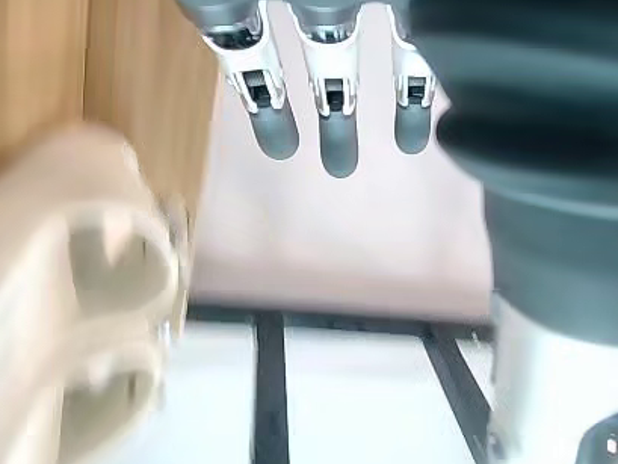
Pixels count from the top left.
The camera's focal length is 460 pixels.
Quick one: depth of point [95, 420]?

About 27.9 cm

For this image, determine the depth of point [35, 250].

About 18.9 cm

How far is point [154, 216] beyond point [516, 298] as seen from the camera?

About 18.2 cm

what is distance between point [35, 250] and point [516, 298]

About 18.1 cm

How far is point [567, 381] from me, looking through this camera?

About 6.2 cm

